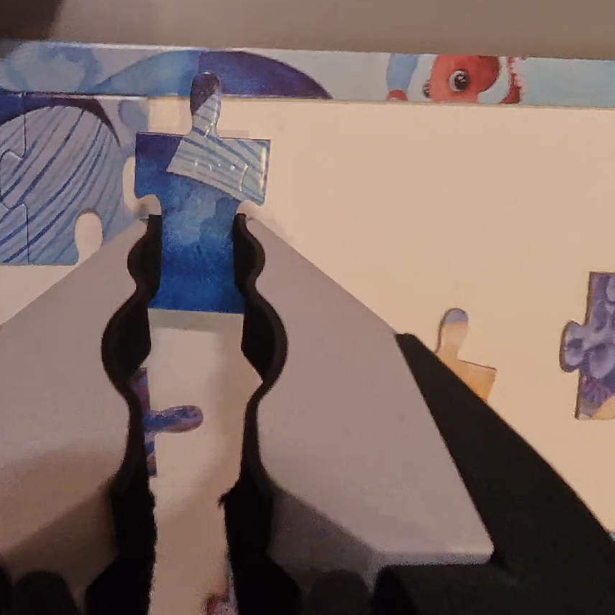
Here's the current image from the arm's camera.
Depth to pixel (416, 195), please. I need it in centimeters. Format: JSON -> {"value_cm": 18.1}
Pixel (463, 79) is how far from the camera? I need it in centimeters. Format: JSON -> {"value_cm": 17.8}
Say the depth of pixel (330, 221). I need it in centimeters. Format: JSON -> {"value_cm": 17.5}
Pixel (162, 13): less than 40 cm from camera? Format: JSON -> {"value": true}
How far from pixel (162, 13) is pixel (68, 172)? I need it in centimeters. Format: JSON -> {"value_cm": 5.1}
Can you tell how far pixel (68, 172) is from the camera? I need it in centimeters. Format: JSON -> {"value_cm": 15.1}
